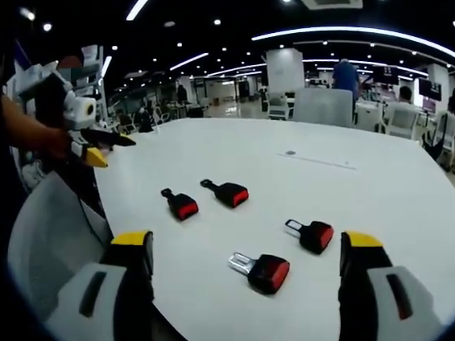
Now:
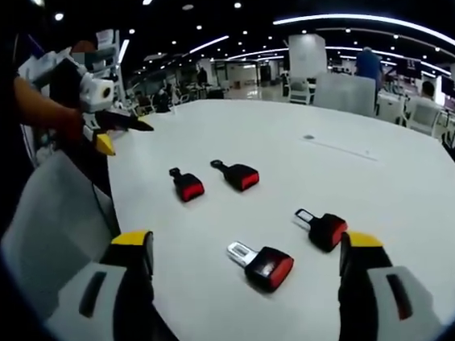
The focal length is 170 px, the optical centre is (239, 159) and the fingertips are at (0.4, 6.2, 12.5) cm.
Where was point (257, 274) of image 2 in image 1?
[259, 279]
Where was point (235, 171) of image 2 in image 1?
[226, 189]
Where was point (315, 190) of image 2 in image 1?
[300, 201]
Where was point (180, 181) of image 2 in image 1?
[174, 201]
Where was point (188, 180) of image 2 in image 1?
[182, 200]
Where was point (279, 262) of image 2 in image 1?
[278, 266]
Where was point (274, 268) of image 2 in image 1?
[274, 271]
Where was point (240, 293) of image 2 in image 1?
[242, 297]
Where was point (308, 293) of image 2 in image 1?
[306, 291]
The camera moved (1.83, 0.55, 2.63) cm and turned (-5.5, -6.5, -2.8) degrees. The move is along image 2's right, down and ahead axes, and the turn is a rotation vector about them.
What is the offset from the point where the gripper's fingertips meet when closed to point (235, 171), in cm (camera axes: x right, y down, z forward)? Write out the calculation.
Match in image 1: (226, 189)
Lens distortion: small
With the camera's turn undone = (226, 189) rotated by (5.5, 6.5, 2.8) degrees = (244, 172)
Shift in x = 244 - 235 = 9 px, too small to triangulate
Depth: about 35.6 cm
Right of the camera: about -0.8 cm
Down from the camera: about 2.7 cm
From the fingertips = (right, down, depth) - fingertips = (-0.8, 2.7, 35.6) - (0.4, 6.2, 12.5) = (-1.2, -3.5, 23.1) cm
Between the fingers? no
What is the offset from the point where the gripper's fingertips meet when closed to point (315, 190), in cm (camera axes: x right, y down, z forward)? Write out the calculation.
Match in image 1: (300, 201)
Lens distortion: small
With the camera's turn undone = (300, 201) rotated by (5.5, 6.5, 2.8) degrees = (319, 189)
Shift in x = 319 - 315 = 4 px, too small to triangulate
Depth: about 31.9 cm
Right of the camera: about 15.5 cm
Down from the camera: about 6.4 cm
From the fingertips = (right, down, depth) - fingertips = (15.5, 6.4, 31.9) - (0.4, 6.2, 12.5) = (15.1, 0.2, 19.4) cm
Between the fingers? no
